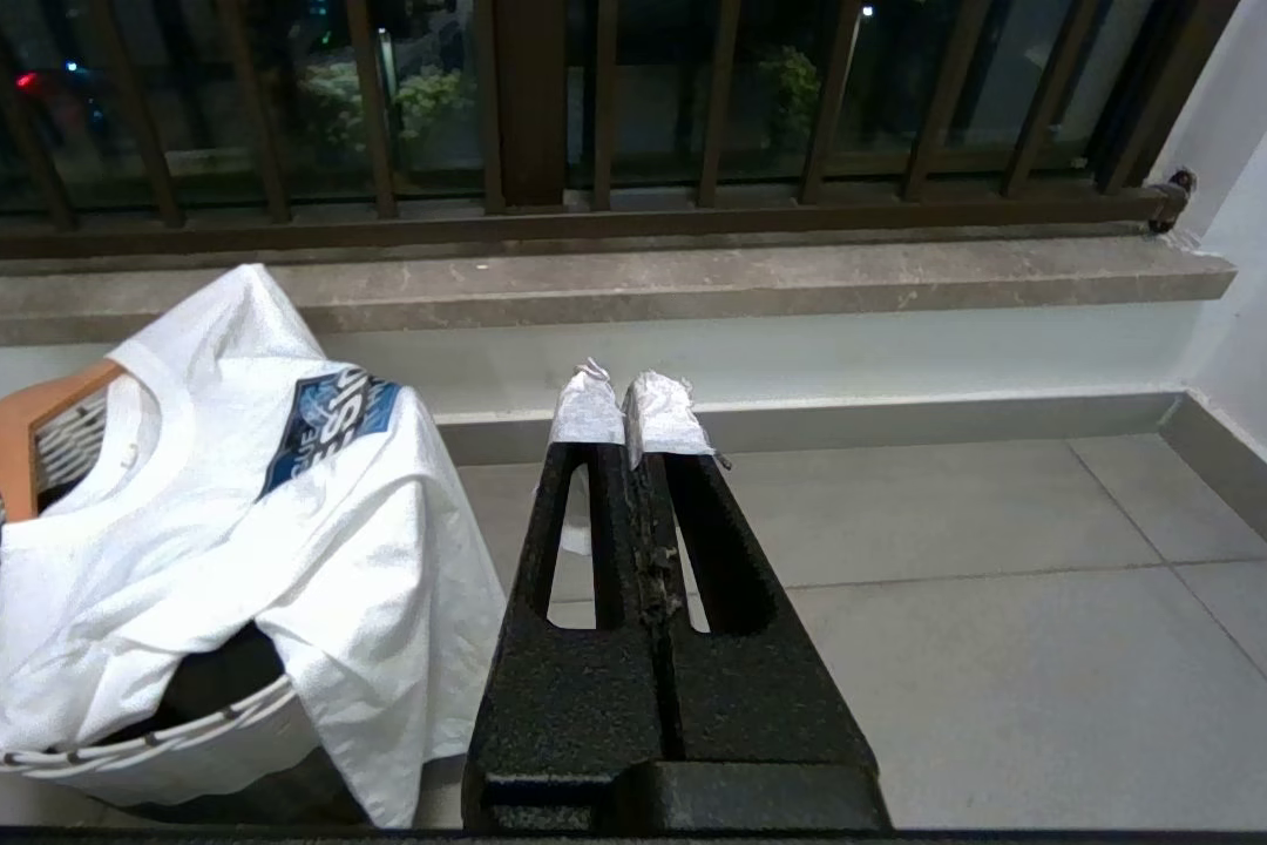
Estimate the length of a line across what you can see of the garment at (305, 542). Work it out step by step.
True span ≈ 33.2 cm
Endpoints: (70, 494), (496, 581)
Span in pixels = √((496 − 70)² + (581 − 494)²) = 435 px
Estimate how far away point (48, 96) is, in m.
0.811
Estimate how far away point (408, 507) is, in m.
0.472
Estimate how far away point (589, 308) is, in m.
0.871
